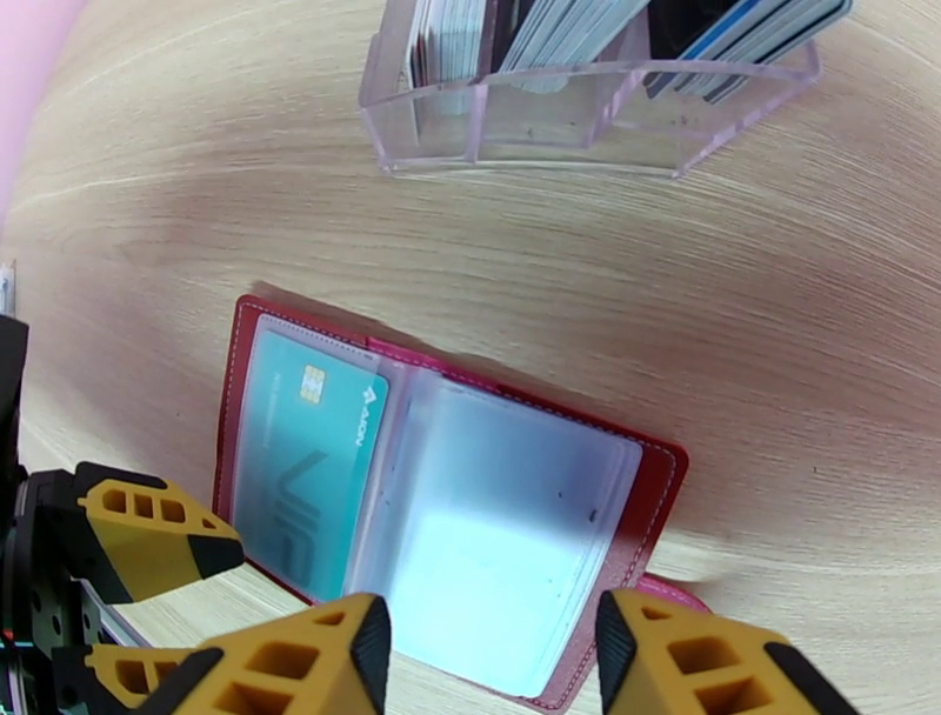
Is less or more of the teal-blue credit card at x=312, y=408 found on the photo's left half than on its right half?
=> more
Would turning the camera right reduce the error in centring the teal-blue credit card at x=312, y=408?
=> no
